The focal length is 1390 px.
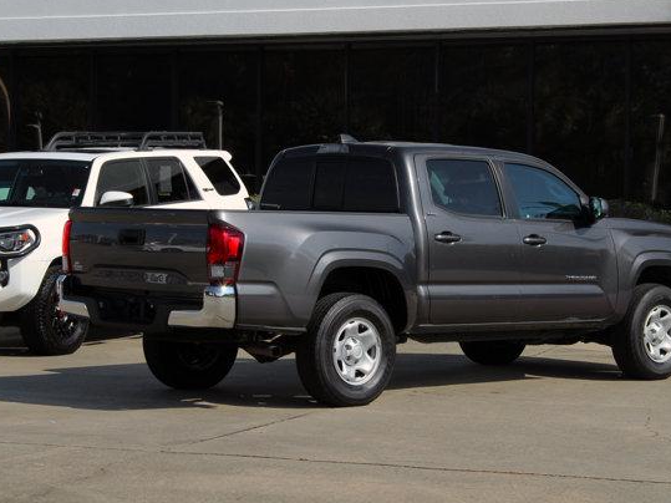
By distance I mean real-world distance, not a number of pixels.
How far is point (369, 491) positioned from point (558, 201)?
485 centimetres

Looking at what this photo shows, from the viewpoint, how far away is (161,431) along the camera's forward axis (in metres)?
8.77

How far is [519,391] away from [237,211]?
2.97 meters

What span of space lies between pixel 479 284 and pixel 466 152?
3.48ft

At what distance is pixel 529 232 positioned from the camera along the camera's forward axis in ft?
35.6

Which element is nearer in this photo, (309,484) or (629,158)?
(309,484)

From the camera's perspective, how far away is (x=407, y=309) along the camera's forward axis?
10.1m

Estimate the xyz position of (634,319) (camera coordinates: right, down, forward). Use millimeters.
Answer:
(2459, 558, 11388)

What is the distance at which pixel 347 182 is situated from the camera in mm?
10687

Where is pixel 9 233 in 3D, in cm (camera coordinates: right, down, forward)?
(-293, -16, 1249)

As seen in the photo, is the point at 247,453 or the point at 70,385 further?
the point at 70,385

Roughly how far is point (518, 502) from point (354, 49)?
15117 mm

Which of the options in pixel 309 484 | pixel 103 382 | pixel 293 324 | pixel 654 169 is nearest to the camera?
pixel 309 484

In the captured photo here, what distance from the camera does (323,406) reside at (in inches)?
387

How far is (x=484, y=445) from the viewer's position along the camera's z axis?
8.35 m

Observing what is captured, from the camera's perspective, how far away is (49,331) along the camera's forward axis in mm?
12700

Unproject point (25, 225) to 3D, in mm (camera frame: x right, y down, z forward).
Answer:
(-2799, -230, 12537)

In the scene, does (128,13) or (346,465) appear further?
(128,13)

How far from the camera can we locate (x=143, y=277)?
9.60 m

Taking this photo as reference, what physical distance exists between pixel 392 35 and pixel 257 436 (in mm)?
12871

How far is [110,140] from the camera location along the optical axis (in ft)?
56.0

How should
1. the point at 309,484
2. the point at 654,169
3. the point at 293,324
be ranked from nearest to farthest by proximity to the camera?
the point at 309,484 < the point at 293,324 < the point at 654,169

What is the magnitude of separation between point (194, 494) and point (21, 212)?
6667 millimetres
